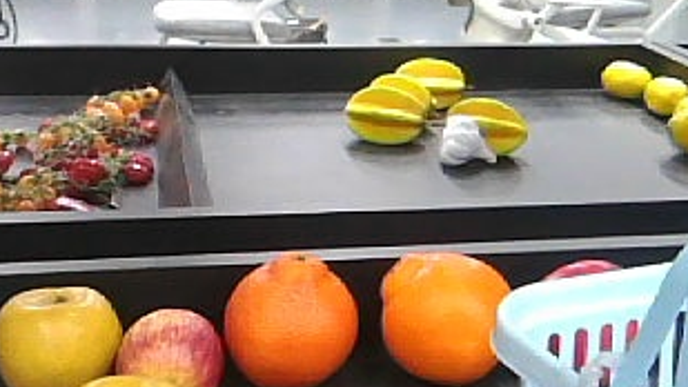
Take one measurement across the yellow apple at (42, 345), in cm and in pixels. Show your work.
Actual size: about 8.0 cm
Edges: (0, 372), (109, 303)
Size in the image = sqrt((109 - 0)^2 + (372 - 303)^2) = 129 px
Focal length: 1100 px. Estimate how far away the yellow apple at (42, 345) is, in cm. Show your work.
Depth = focal length * actual size / size in the image = 1100 * 8.0 / 129 = 68.2 cm
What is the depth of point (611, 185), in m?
1.24
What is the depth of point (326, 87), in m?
1.60
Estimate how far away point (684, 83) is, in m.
1.55
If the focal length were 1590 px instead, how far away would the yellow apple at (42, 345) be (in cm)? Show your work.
Depth = focal length * actual size / size in the image = 1590 * 8.0 / 129 = 98.6 cm
